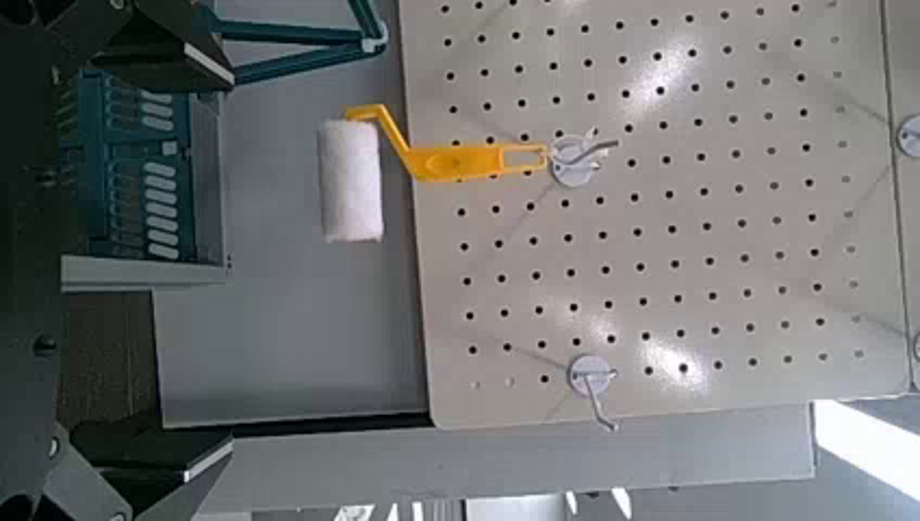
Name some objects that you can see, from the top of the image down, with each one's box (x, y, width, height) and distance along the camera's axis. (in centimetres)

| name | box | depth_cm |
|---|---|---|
| white pegboard | [401, 0, 508, 428] | 38.5 |
| teal plastic crate | [59, 69, 136, 194] | 30.1 |
| yellow paint roller | [317, 104, 232, 137] | 30.3 |
| metal wall hook | [551, 128, 67, 59] | 38.7 |
| metal wall hook | [568, 356, 50, 76] | 38.8 |

